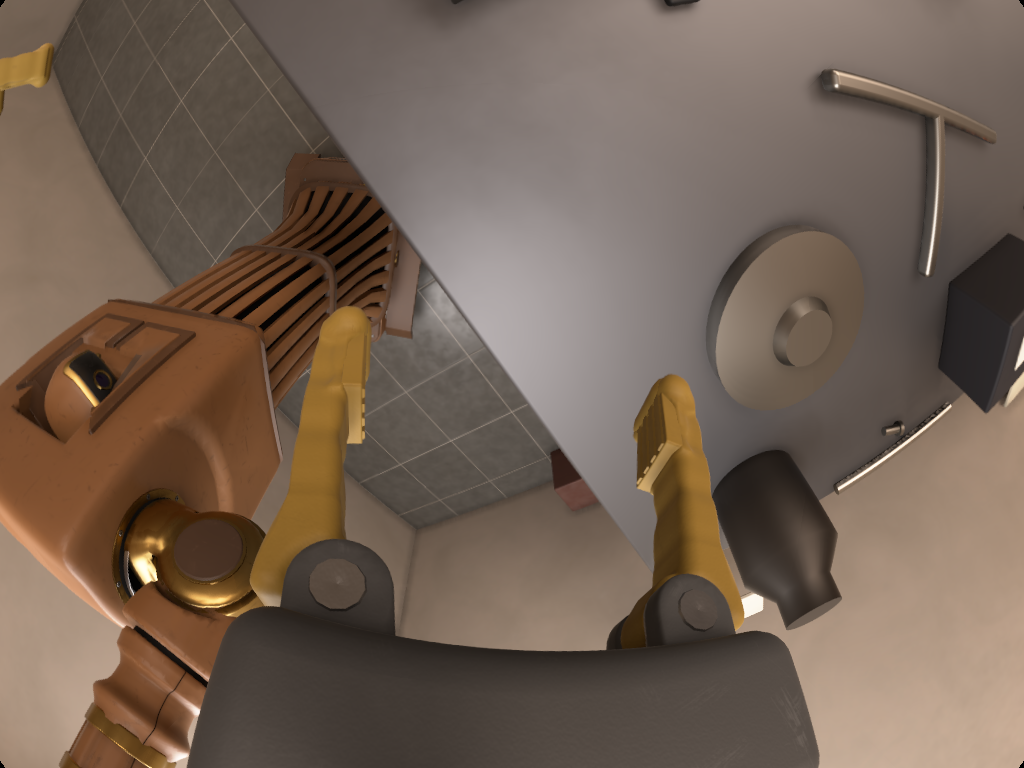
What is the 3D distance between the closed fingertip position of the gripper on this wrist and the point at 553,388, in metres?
0.34

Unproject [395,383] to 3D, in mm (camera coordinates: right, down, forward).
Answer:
(-451, -2, 1437)

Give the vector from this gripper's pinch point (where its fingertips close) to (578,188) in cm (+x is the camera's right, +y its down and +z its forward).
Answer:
(6.5, -18.9, 20.5)

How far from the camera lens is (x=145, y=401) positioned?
234 mm

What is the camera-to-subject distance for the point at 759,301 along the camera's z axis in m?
0.37

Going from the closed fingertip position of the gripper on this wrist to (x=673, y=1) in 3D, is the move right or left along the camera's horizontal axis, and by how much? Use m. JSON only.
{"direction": "right", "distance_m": 0.152}

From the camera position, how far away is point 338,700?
0.03 metres

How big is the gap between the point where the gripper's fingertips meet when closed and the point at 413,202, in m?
0.29

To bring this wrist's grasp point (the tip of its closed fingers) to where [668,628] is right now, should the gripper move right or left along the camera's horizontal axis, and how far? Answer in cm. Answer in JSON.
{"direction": "right", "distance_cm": 2.7}

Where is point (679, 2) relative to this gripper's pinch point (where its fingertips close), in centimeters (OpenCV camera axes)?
(15.9, -36.0, 7.3)

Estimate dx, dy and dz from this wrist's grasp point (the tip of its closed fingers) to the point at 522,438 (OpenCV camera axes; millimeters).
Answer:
(44, 233, 1463)

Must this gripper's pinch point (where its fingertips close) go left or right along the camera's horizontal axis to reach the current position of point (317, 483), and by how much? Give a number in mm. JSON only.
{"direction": "left", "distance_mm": 38}

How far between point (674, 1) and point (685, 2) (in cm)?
1.5

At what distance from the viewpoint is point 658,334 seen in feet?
1.42

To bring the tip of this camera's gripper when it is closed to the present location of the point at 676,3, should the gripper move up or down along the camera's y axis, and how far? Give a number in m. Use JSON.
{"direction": "up", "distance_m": 0.359}

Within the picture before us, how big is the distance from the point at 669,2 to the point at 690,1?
2.4cm

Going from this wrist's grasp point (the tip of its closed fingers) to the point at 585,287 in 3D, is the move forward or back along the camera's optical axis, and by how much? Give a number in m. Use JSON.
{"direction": "forward", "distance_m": 0.266}

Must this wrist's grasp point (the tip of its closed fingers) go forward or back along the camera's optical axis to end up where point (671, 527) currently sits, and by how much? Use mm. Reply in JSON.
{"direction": "back", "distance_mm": 49}

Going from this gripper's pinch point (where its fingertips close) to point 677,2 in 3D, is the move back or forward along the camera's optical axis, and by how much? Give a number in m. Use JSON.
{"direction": "forward", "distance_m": 0.074}
